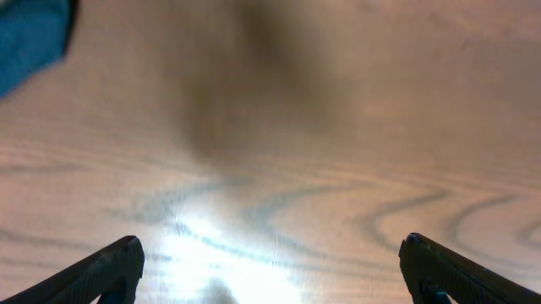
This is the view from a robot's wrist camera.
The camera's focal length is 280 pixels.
<question>What depth would a depth sensor at the camera report for pixel (386,209)?</question>
<answer>28.0 cm.</answer>
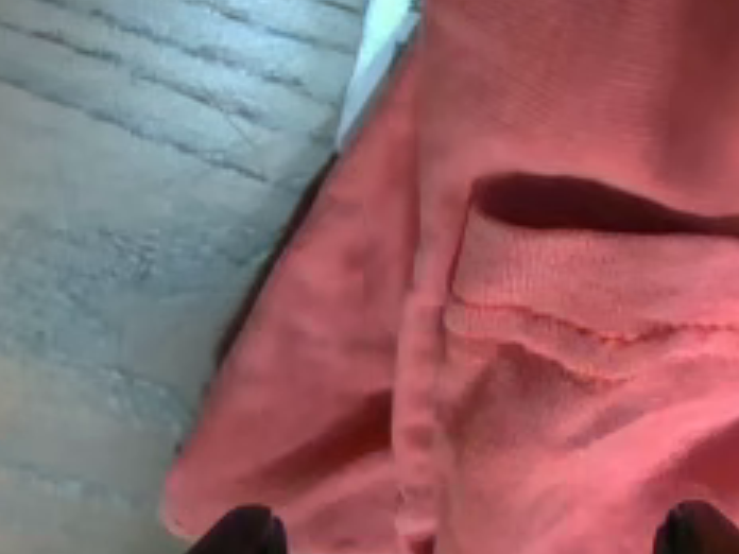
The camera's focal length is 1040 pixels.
<question>What depth would a depth sensor at the camera report for pixel (737,402)?</question>
<answer>16.1 cm.</answer>
